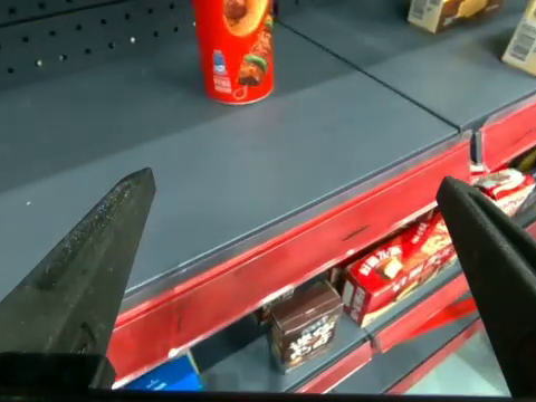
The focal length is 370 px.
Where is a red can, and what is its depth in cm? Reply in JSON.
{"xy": [237, 50], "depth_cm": 29.9}
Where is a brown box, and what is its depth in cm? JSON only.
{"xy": [304, 324], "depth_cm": 47.6}
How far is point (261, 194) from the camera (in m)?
0.25
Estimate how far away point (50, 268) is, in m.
0.08
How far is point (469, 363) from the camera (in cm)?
102.6
